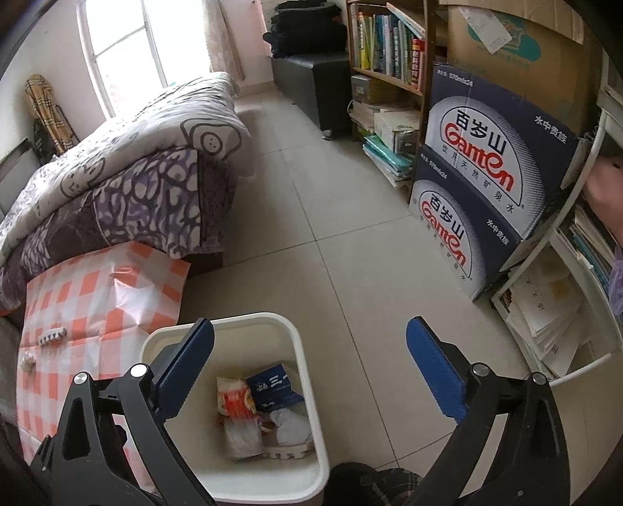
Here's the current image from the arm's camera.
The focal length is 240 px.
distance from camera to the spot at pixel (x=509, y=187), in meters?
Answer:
The camera is 0.324 meters from the spot at pixel (x=509, y=187).
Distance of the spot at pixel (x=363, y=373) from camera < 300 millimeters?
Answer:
no
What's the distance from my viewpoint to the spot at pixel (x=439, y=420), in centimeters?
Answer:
36.3 centimeters or so.
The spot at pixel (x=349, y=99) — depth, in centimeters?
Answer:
87.3 centimeters.
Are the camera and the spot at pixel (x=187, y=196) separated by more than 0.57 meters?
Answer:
no
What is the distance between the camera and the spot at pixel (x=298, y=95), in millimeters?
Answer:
It's 1152 millimeters away.
